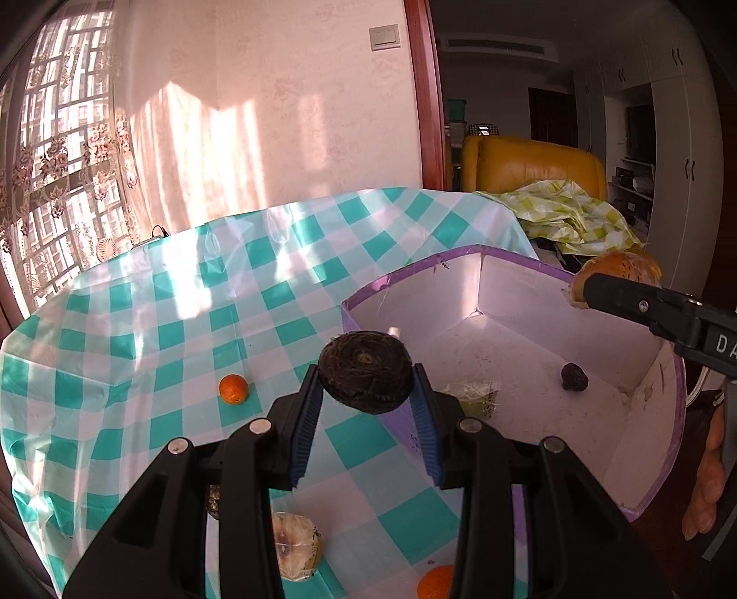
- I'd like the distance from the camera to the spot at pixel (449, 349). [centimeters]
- 36.6 centimeters.
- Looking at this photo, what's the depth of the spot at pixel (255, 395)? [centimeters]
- 32.5 centimeters.
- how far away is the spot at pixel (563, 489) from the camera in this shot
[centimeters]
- 4.4 centimeters.
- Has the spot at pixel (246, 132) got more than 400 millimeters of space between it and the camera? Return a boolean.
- True
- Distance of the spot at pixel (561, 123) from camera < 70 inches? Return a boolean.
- False
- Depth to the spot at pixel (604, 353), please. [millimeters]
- 260 millimeters.
